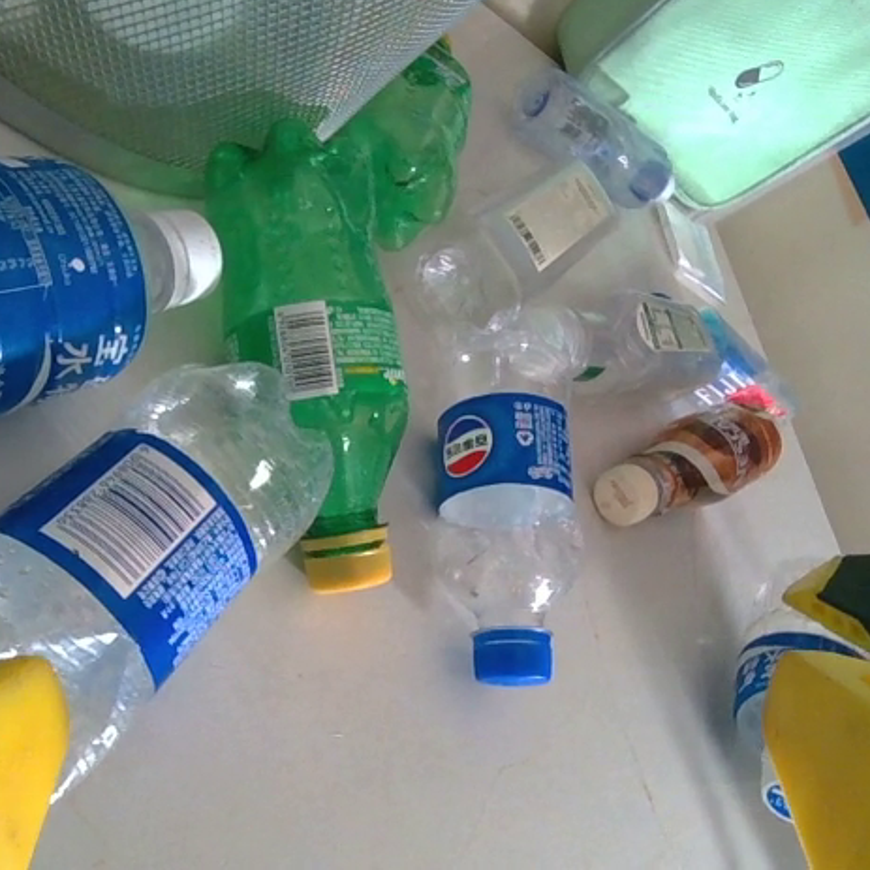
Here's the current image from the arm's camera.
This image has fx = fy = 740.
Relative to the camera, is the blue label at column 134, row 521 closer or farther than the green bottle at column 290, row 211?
closer
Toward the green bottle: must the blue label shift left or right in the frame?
right
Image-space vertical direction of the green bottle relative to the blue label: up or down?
up
